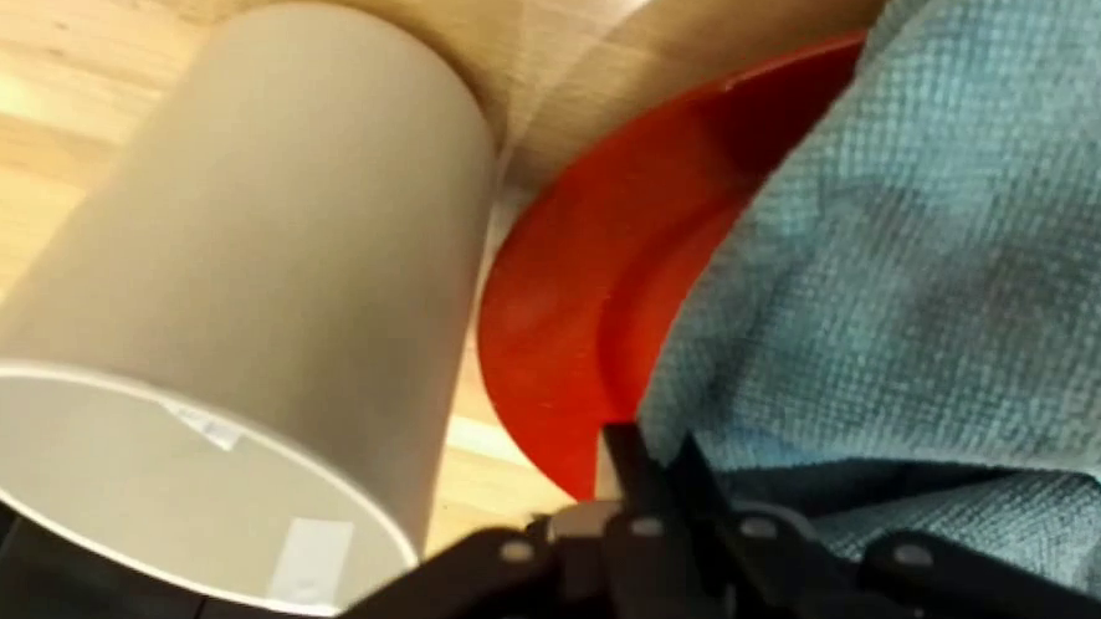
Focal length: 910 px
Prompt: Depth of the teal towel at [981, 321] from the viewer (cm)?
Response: 15.4 cm.

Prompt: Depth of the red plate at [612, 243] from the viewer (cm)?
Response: 23.5 cm.

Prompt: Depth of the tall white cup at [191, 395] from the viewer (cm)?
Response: 14.7 cm.

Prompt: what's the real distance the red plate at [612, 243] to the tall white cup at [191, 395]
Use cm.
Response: 12.5 cm.

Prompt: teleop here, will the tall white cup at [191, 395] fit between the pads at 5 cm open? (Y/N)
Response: N.

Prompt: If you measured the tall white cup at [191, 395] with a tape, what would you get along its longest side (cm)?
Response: 14.2 cm.

